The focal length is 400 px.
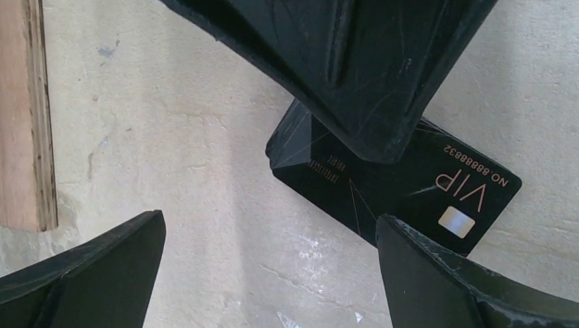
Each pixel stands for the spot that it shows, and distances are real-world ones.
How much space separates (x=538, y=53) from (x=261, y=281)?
157 mm

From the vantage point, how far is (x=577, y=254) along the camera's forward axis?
0.15 meters

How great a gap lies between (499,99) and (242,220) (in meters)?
0.13

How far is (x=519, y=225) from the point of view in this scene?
0.15m

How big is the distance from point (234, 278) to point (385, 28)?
0.16 meters

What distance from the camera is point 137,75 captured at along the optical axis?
220 millimetres

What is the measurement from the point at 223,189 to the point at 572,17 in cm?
16.3

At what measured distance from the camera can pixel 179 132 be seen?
21.3cm

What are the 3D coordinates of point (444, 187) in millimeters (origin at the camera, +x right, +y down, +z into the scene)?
(59, 9, 151)

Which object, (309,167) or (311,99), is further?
(309,167)

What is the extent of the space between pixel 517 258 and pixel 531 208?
0.02 m

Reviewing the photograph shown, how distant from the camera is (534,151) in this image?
14.7 cm

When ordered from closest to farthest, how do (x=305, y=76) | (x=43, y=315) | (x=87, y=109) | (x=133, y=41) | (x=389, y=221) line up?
(x=43, y=315), (x=305, y=76), (x=389, y=221), (x=133, y=41), (x=87, y=109)

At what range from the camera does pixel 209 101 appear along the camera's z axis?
0.20 metres

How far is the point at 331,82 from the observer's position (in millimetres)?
98

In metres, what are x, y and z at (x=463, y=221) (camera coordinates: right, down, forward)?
(0.066, 0.022, 0.150)

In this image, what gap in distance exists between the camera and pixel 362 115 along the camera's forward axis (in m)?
0.10

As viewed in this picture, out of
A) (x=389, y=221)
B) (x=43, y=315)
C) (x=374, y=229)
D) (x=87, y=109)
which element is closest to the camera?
(x=43, y=315)

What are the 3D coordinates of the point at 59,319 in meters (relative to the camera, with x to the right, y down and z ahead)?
(-0.046, 0.031, 0.080)

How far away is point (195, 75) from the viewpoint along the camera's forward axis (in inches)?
8.04

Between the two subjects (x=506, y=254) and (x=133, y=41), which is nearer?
(x=506, y=254)

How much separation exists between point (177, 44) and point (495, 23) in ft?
0.48
